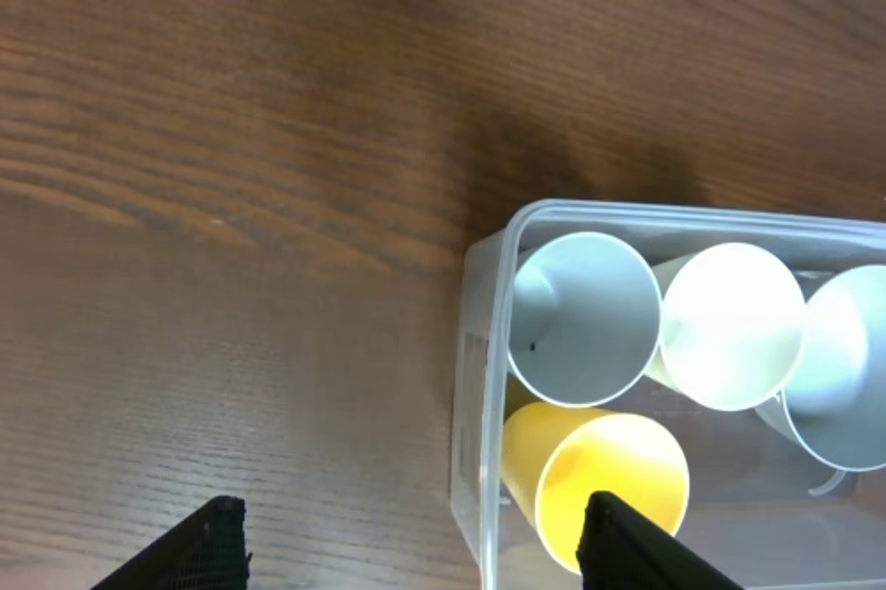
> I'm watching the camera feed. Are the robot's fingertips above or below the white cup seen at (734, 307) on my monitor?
below
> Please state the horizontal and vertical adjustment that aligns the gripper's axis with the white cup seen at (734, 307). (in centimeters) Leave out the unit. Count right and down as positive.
[16.3, 4.6]
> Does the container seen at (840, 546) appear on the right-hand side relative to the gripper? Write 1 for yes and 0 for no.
1
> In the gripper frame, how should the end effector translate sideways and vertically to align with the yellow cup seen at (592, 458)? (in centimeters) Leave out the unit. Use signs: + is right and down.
[10.5, 13.7]
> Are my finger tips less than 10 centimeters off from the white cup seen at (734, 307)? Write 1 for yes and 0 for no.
0
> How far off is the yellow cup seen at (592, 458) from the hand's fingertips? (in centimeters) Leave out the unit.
25.0
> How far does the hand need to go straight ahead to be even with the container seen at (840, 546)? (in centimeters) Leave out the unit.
19.0
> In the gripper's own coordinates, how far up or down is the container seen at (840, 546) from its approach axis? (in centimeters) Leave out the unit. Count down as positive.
21.6
